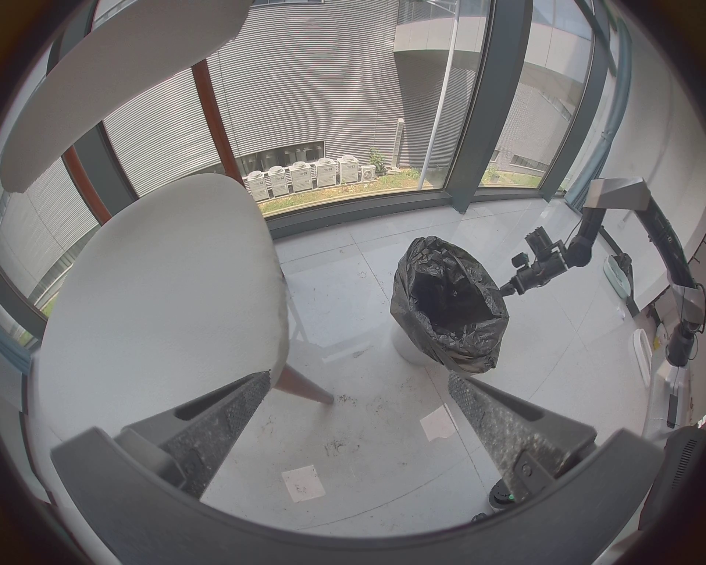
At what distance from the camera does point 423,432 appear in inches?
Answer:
15.5 inches
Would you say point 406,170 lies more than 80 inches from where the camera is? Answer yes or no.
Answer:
no
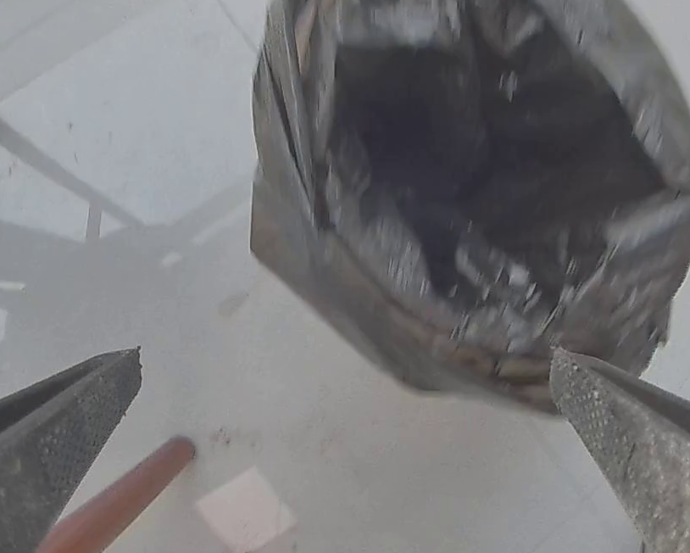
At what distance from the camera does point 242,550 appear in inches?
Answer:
15.7 inches
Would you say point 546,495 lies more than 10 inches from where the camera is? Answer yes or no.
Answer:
yes
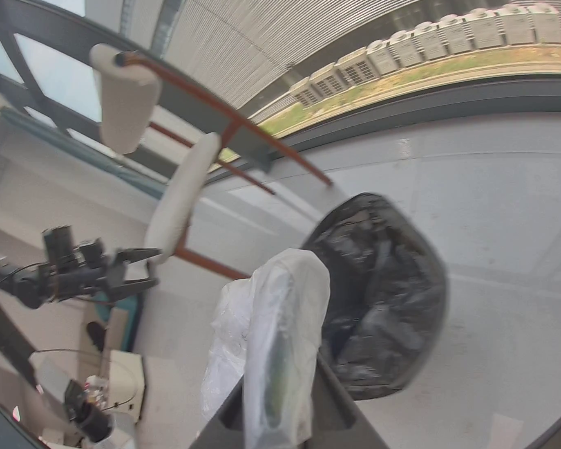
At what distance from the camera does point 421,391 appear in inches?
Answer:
11.6 inches
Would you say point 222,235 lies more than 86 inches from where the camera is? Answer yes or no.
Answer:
no
